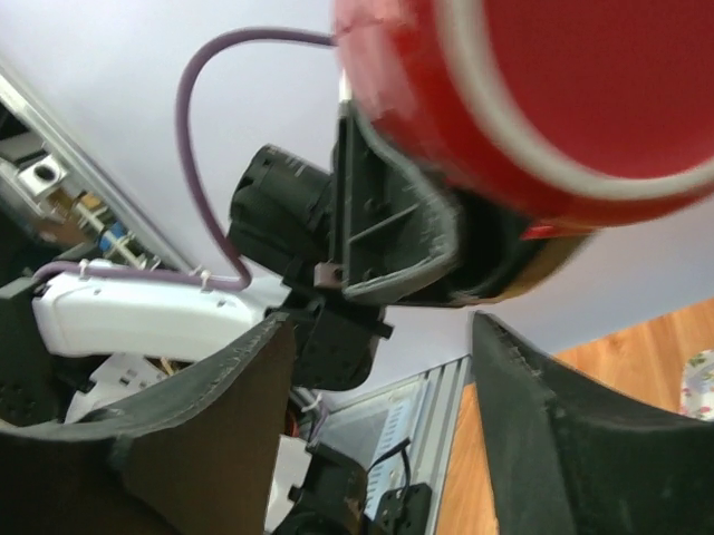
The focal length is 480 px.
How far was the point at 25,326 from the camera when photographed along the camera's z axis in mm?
346

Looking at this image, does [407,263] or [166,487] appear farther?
[407,263]

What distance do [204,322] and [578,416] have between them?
0.30 meters

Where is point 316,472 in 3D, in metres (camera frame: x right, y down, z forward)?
(-0.035, 0.180, 0.425)

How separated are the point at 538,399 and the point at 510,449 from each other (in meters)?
0.02

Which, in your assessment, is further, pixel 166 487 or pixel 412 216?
pixel 412 216

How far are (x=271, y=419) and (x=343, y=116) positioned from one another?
153 mm

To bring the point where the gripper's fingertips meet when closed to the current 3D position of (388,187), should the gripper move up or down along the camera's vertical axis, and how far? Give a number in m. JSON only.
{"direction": "up", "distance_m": 0.049}

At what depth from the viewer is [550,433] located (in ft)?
0.24

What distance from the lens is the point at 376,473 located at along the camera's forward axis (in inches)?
24.05

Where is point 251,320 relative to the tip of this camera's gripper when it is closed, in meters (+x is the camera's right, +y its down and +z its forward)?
(-0.074, 0.019, 0.182)

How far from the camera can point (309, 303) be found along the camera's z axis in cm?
31.4

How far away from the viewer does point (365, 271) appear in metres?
0.19

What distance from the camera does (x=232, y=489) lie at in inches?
3.48

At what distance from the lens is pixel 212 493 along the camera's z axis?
7.9cm

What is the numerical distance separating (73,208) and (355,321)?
61.7 centimetres

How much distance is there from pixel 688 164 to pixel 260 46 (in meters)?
0.56

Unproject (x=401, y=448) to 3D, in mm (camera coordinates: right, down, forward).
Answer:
(57, 230, 607)

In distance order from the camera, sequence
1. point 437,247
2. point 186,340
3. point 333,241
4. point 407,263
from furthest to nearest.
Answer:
point 186,340 > point 333,241 > point 407,263 > point 437,247

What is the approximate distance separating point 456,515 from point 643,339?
26.8 centimetres

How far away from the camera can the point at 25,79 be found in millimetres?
687

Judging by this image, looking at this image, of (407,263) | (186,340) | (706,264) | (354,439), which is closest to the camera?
(407,263)

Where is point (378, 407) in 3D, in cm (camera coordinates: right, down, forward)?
(3.5, 21.6, 74.1)

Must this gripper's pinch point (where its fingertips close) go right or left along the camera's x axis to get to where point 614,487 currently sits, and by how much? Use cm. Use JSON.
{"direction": "right", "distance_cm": 2.8}

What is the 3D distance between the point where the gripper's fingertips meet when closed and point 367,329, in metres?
0.15

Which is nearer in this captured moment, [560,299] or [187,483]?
[187,483]

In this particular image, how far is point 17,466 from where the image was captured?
1.68 inches
